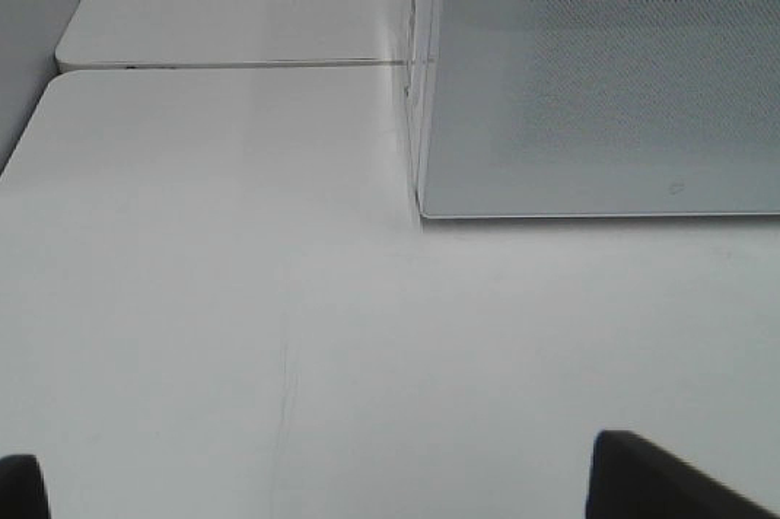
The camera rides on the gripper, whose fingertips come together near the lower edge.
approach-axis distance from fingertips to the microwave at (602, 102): 37.7 centimeters
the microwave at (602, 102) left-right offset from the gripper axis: 18.4 centimeters to the right
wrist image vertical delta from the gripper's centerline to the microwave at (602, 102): 3.7 centimeters up
